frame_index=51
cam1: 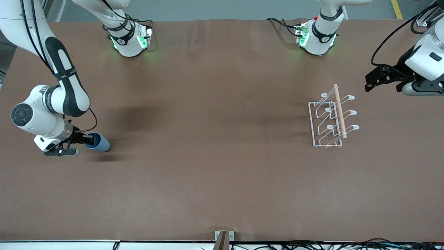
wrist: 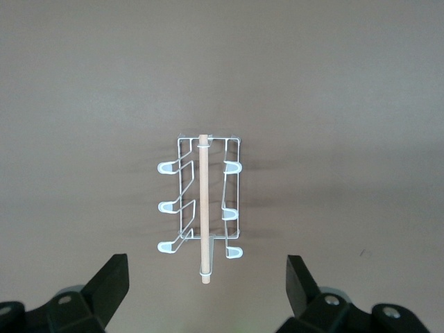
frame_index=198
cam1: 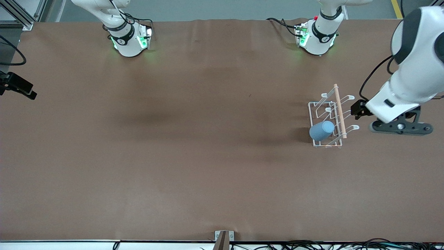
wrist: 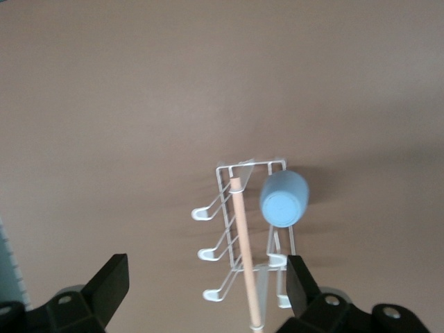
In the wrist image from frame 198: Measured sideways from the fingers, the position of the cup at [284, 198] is 91 mm to the right.
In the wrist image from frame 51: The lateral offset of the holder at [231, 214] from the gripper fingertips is 22 mm to the right.
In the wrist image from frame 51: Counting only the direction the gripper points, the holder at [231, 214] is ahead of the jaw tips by 285 mm.
